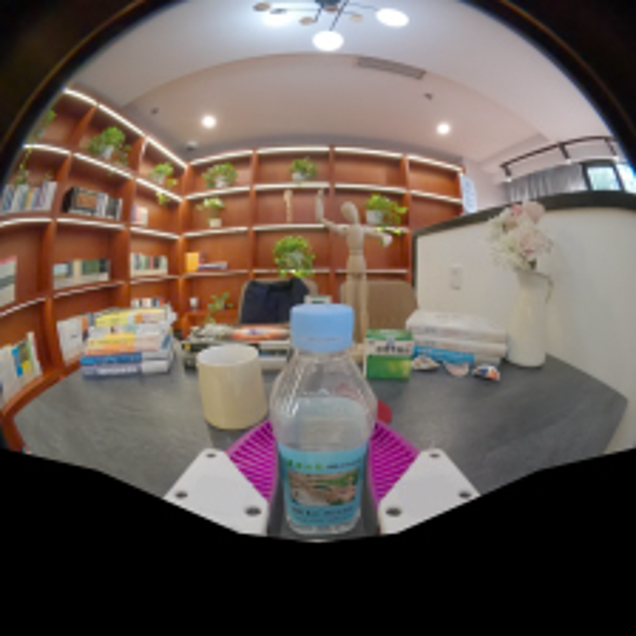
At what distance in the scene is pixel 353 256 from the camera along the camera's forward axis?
0.488 meters

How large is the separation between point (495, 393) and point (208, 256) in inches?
108.22

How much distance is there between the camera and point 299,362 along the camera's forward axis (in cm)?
11.5

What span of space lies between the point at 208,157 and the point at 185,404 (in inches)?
108.21

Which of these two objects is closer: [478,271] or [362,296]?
[362,296]

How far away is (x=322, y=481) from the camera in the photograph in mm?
106

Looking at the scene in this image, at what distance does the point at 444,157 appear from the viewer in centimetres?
213.3

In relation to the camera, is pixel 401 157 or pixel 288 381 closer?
pixel 288 381

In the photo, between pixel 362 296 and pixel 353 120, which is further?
pixel 353 120

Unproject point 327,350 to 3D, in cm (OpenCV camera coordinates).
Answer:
(0.4, 1.5, 11.0)

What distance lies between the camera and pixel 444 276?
1061 mm

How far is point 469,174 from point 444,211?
613mm

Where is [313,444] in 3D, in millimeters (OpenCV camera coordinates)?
(-3, 58, 102)

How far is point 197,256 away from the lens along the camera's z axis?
2.336 meters

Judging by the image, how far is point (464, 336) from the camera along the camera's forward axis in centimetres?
44.9

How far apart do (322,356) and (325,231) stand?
2.482 meters

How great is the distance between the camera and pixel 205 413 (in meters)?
0.275

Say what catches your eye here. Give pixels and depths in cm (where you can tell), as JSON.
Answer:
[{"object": "box", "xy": [390, 356], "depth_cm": 40.6}, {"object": "cream-coloured cup", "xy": [231, 384], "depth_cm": 26.0}, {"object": "grey table", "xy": [129, 427], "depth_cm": 22.5}, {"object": "clear plastic water bottle", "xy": [322, 427]}]
